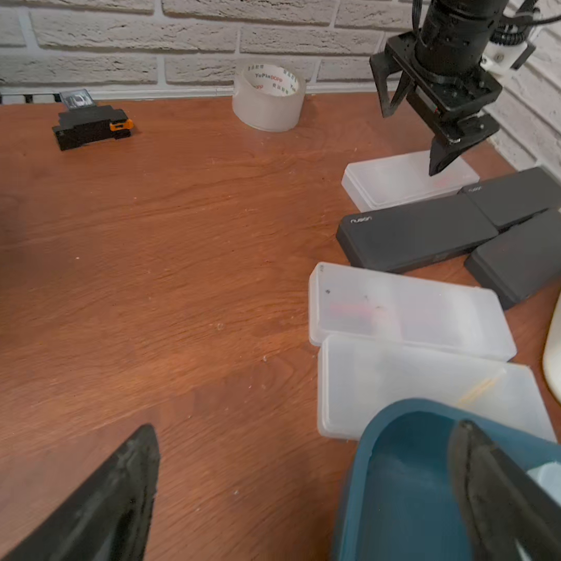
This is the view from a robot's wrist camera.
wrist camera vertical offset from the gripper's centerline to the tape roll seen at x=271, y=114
up: 1 inch
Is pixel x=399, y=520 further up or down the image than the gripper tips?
down
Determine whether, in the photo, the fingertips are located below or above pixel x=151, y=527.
above
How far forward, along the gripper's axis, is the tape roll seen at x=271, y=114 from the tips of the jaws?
16 inches
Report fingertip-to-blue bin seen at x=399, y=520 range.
8 inches
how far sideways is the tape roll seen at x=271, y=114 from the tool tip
left: 2 inches
